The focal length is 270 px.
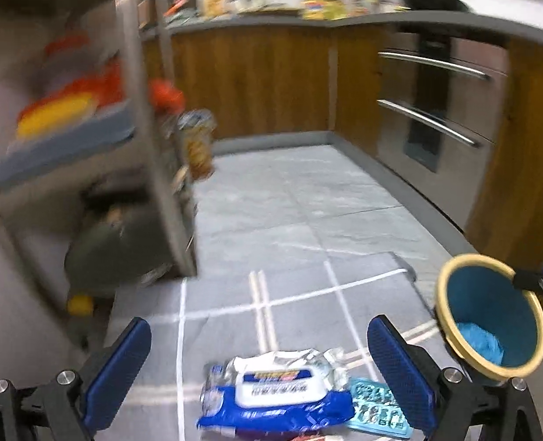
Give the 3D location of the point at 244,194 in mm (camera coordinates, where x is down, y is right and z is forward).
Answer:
(-112, -116, 1141)

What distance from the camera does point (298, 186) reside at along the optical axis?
1.192m

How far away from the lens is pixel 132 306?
15.02 inches

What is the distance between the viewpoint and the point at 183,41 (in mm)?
1095

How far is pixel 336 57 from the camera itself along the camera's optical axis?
128.7cm

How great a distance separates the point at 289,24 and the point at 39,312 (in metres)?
1.590

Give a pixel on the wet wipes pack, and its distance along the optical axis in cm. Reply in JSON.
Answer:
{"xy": [273, 397], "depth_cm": 23.4}

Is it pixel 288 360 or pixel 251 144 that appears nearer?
pixel 288 360

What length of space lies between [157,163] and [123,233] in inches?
11.34

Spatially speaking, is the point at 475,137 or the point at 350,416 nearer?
the point at 350,416

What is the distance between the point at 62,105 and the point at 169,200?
9.75 inches

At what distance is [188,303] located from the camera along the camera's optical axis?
0.393 meters

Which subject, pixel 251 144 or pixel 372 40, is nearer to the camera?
pixel 372 40

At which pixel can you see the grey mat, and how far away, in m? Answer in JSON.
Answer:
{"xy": [225, 309], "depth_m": 0.385}

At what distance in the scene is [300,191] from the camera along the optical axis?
1151mm

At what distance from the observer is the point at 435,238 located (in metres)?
0.871

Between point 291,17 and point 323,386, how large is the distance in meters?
1.530

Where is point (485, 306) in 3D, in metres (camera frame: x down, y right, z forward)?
(0.168, 0.463, 0.420)

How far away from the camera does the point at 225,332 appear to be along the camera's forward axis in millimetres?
351
